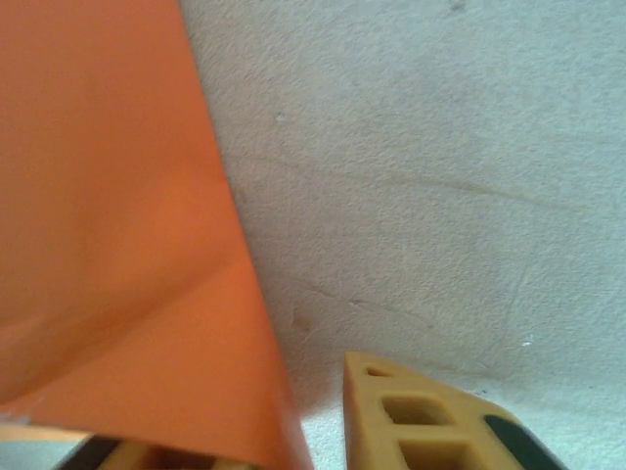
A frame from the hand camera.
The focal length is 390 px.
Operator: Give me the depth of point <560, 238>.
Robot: 8.1 cm
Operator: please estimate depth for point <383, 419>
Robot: 6.3 cm
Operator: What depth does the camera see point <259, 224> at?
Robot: 9.6 cm
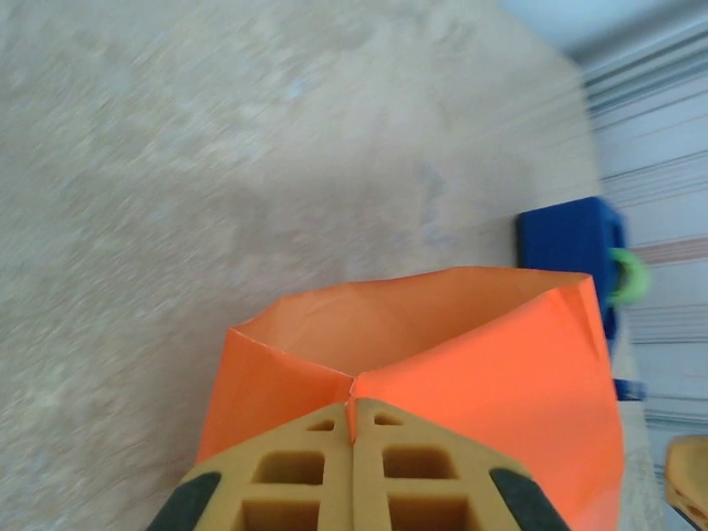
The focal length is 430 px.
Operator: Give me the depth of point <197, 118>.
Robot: 17.7 cm
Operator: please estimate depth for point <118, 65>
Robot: 15.8 cm
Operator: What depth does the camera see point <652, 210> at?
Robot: 57.8 cm
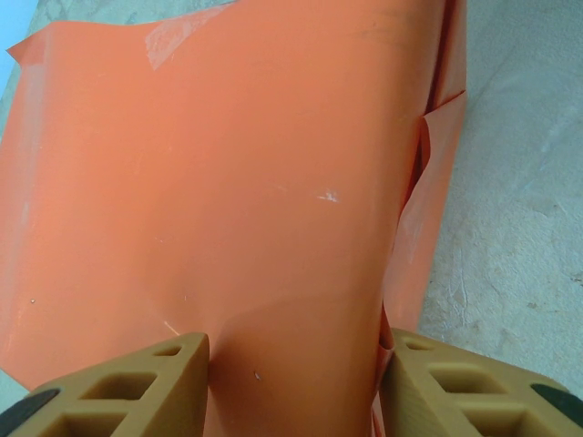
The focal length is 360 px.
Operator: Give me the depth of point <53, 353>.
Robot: 12.8 cm
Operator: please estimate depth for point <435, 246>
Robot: 13.7 cm
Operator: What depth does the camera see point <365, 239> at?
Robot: 7.5 cm
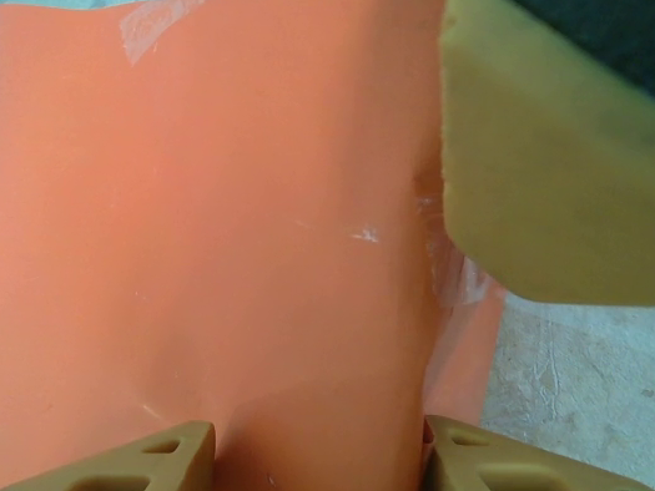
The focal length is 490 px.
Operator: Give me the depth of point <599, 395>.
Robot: 12.5 cm
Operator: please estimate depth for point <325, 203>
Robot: 8.6 cm
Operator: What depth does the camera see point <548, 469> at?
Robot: 7.0 cm
